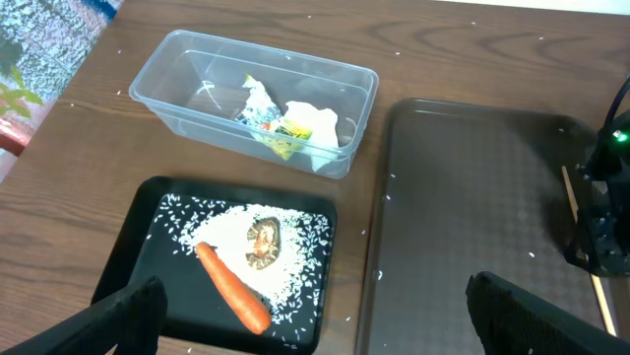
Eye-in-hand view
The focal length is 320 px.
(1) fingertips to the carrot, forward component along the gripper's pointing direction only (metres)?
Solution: around 0.192 meters
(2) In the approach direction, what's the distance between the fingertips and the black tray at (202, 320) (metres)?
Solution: around 0.197 meters
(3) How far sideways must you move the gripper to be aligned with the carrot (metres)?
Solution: left: 0.081 meters
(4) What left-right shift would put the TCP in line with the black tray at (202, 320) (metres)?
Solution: left: 0.138 meters
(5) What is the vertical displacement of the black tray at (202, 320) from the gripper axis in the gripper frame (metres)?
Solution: down: 0.252 meters
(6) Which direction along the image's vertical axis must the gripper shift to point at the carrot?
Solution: down
